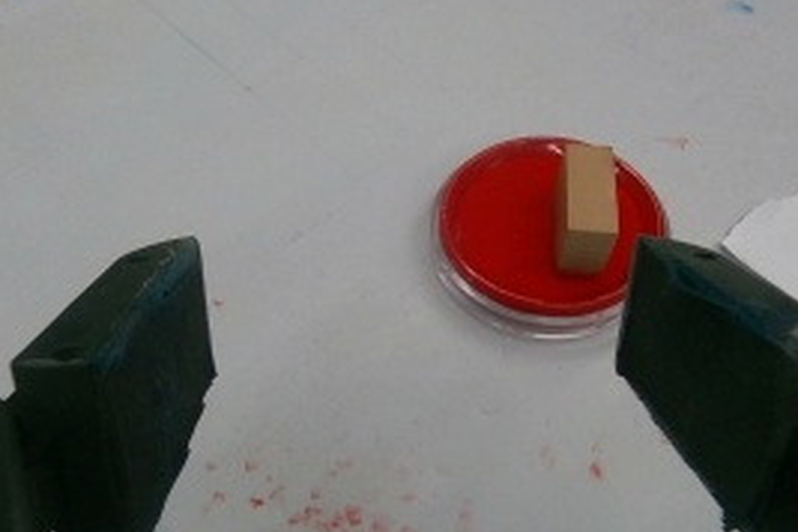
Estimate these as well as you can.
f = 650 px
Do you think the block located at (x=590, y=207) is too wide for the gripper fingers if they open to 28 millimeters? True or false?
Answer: False
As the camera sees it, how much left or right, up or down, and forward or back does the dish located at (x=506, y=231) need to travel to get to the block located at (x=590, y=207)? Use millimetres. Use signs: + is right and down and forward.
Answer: 20, -3, -28
